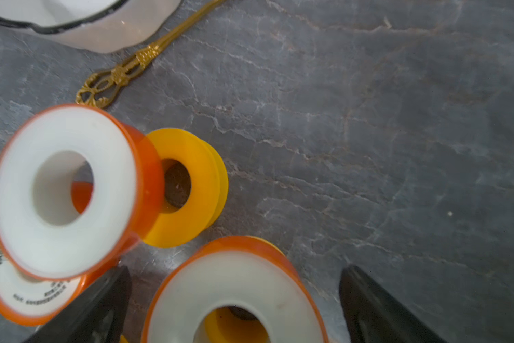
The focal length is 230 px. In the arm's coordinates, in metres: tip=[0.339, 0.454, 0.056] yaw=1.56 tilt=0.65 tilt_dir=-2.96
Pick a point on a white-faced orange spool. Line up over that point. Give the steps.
White-faced orange spool: at (233, 297)
Going straight down, the gripper lands at: (235, 277)
Gap right in the picture ~ -0.001 m
Gap up in the picture ~ -0.008 m
Picture right, in the arm's axes = (cos(yaw), sin(yaw)) = (cos(1.56), sin(1.56)) = (0.011, 1.000)
Picture up, in the arm's axes = (-sin(yaw), cos(yaw)) = (-1.000, 0.011)
Move = gap right * picture right + gap up * picture up = -0.001 * (0.011, 1.000) + (-0.008) * (-1.000, 0.011) = (0.008, -0.001) m
Goal = tip + move = (0.339, 0.454) + (0.008, -0.001) = (0.347, 0.453) m
Distance to move = sqrt(0.008**2 + (-0.001)**2) = 0.008 m
Lined up before moving (within 0.02 m)? 0.008 < 0.02, so yes
